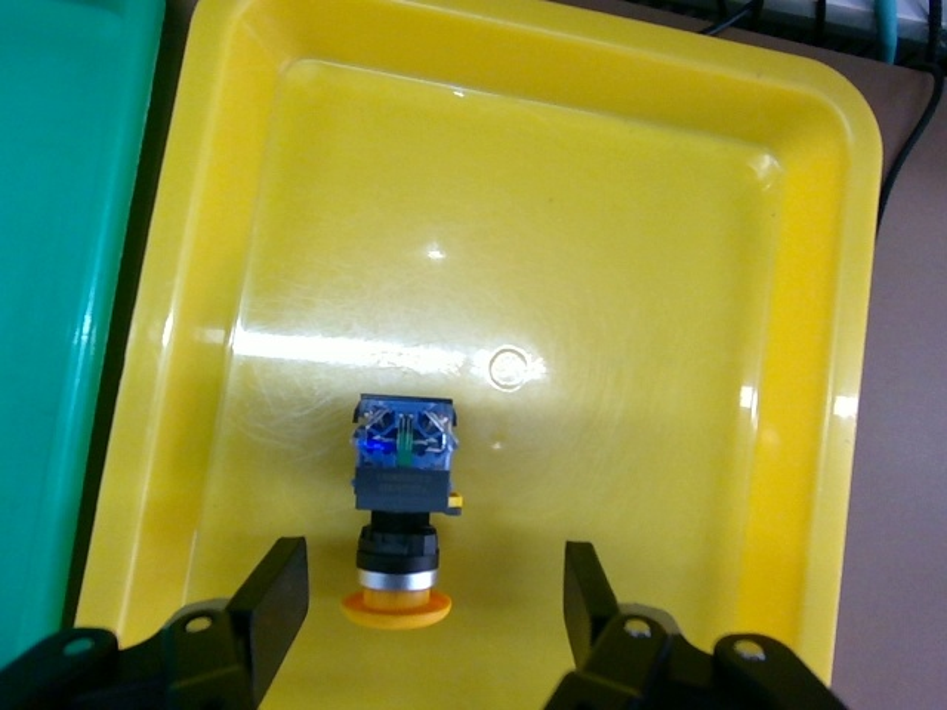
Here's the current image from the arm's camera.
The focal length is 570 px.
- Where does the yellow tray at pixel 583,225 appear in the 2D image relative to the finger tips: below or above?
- above
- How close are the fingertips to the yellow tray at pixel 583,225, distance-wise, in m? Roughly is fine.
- 0.15 metres
